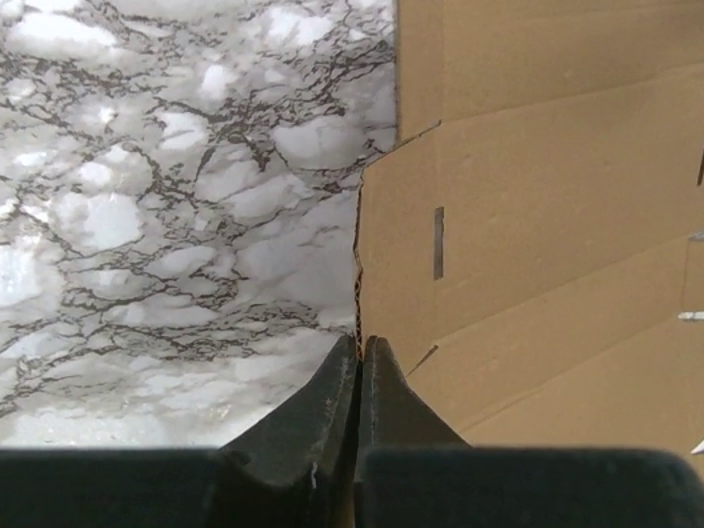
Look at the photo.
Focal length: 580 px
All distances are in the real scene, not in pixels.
If I drew a straight line from pixel (464,127) to pixel (275,166), how long would it be?
Answer: 81 mm.
How much distance separates the camera from pixel (275,166)?
Answer: 246 mm.
Which is farther from the spot the photo was taken from, pixel (520,478) or pixel (598,167)?
Answer: Pixel (598,167).
From where this photo was taken, how far away is pixel (202,80)?
Answer: 234 mm.
Tell me the distance from the viewpoint to pixel (464,127).
Answer: 212 mm.
Quick one: depth of pixel (298,130)?
Answer: 247 mm.
